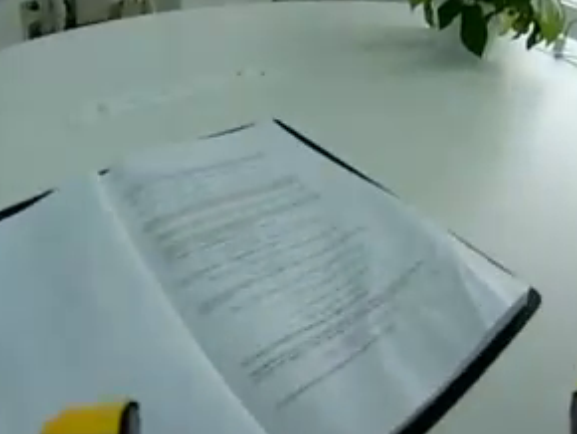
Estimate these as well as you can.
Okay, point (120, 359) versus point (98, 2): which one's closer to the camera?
point (120, 359)
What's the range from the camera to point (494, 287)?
approximately 23.7cm
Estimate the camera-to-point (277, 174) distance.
approximately 34.6cm
